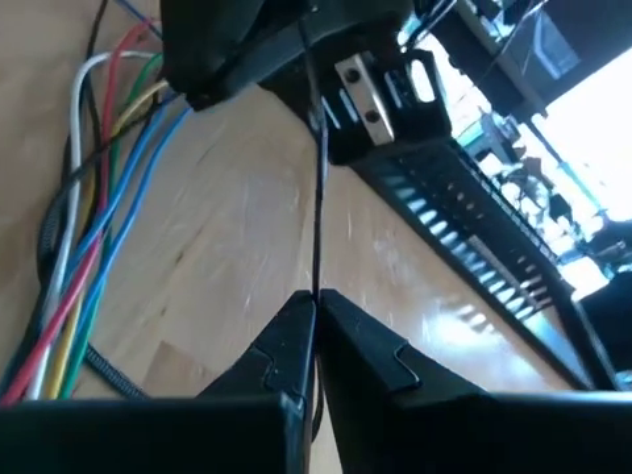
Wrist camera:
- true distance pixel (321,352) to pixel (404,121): 4.9 in
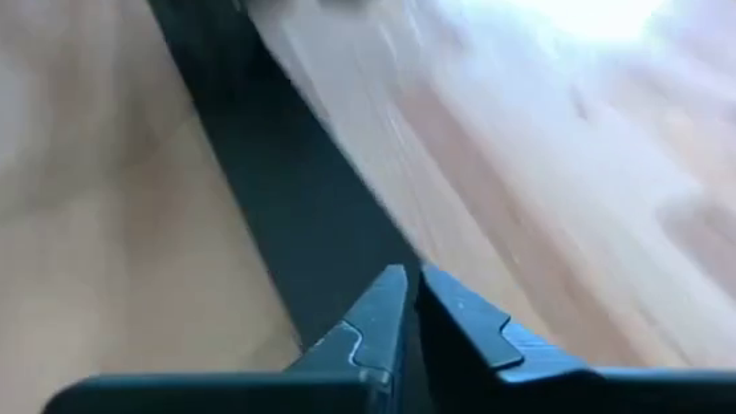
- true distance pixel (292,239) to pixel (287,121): 3.2 in
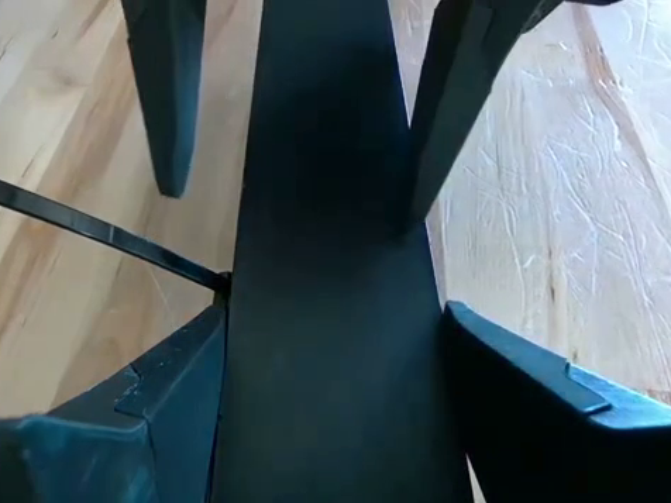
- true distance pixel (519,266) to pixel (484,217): 0.9 in
